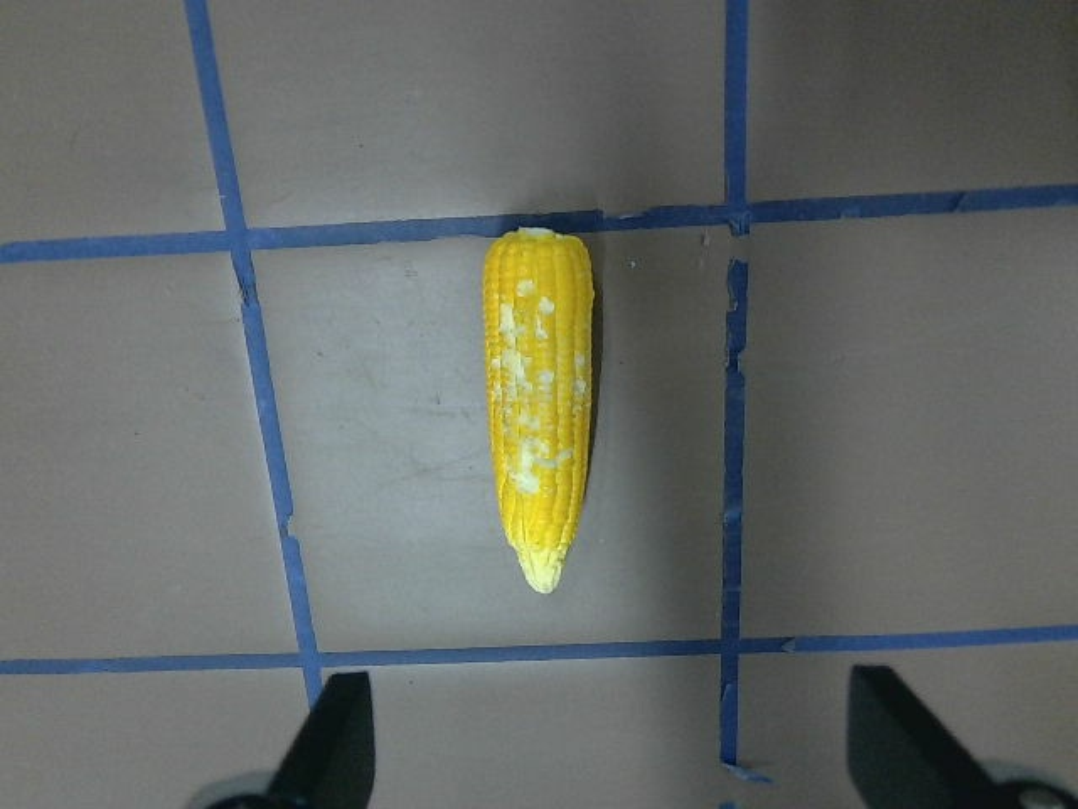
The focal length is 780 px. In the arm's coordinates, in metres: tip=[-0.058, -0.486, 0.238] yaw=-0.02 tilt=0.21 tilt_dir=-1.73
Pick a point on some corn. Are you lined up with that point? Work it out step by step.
Corn: at (539, 423)
Where the gripper would land: (583, 394)
Error right in the image ~ -0.020 m
Error up in the image ~ -0.012 m
Image right, in the arm's axes = (cos(yaw), sin(yaw)) = (cos(-0.02), sin(-0.02)) = (1.000, -0.020)
Image up, in the arm's axes = (-sin(yaw), cos(yaw)) = (0.020, 1.000)
Move = error right * image right + error up * image up = -0.020 * (1.000, -0.020) + (-0.012) * (0.020, 1.000) = (-0.020, -0.012) m
Target = tip + move = (-0.058, -0.486) + (-0.020, -0.012) = (-0.078, -0.498) m
Length of the move = sqrt((-0.020)**2 + (-0.012)**2) = 0.023 m
Lined up (within 0.02 m)? 0.023 >= 0.02, so no
